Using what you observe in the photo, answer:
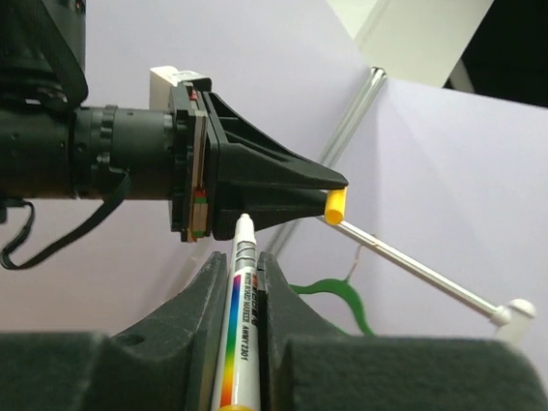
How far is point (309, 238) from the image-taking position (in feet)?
3.203

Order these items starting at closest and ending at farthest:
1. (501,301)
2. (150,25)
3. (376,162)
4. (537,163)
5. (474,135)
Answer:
1. (150,25)
2. (501,301)
3. (537,163)
4. (474,135)
5. (376,162)

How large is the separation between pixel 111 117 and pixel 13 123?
0.050m

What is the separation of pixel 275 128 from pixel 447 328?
19.80 inches

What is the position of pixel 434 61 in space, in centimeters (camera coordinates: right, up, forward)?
(63.3, 56.9, 165.7)

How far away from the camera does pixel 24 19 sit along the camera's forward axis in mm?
208

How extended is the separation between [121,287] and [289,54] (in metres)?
0.556

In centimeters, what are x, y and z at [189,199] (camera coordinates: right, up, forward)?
(-4.7, 0.3, 22.9)

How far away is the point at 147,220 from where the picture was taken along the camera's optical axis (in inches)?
29.38

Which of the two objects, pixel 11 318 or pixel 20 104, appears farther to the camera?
pixel 11 318

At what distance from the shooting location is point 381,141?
0.971 meters

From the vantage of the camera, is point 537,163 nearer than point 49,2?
No

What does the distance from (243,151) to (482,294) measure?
658mm

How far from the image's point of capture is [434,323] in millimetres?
748

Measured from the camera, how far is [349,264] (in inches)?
35.09

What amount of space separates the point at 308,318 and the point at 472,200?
800 millimetres

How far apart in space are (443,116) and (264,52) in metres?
0.409

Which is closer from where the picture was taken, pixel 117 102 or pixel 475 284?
pixel 117 102

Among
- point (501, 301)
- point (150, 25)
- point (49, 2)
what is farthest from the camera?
point (501, 301)

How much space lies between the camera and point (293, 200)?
248 millimetres

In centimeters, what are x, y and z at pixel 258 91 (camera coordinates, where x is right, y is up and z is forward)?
(-3.1, 22.3, 81.5)

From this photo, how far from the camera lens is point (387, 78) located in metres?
1.028

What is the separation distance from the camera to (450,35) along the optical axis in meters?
1.670
